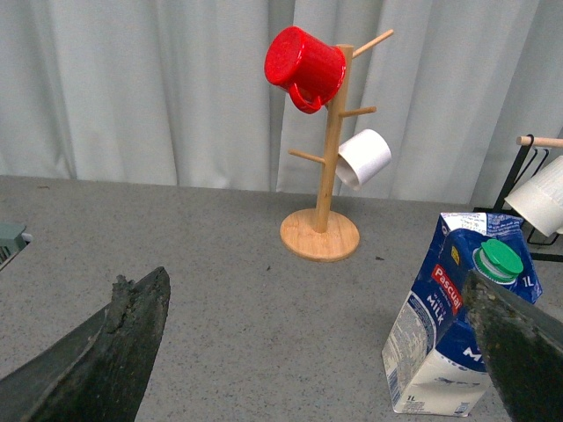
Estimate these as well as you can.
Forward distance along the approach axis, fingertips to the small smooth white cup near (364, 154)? The small smooth white cup near (364, 154): 39.4cm.
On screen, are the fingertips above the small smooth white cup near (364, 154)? No.
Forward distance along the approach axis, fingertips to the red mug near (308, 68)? The red mug near (308, 68): 32.8cm.
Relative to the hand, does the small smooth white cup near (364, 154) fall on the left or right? For the small smooth white cup near (364, 154), it's right.
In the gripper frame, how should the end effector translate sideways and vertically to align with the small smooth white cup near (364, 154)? The in-plane displacement from the gripper axis to the small smooth white cup near (364, 154) amounts to 10.9cm right and 10.6cm down.
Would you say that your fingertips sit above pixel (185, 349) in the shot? Yes.
